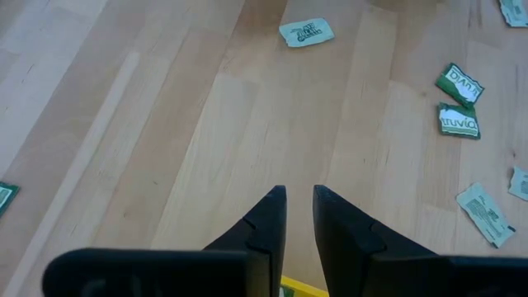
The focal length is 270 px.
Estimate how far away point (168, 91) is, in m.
0.273
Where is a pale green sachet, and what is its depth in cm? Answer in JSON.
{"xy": [475, 201], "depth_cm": 28.1}
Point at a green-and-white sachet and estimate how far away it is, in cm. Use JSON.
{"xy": [463, 87], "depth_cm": 31.6}
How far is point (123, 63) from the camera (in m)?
0.275
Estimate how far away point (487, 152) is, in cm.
30.0
